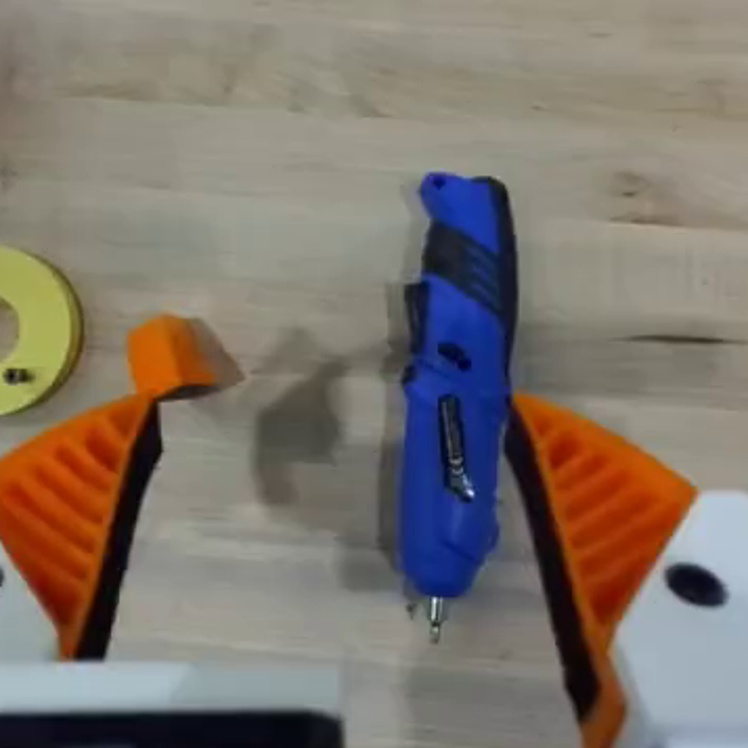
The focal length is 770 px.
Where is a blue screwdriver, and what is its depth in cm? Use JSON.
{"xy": [464, 292], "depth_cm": 36.4}
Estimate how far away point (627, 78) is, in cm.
40.0
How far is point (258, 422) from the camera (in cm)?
40.5
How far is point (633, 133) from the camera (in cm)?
40.0
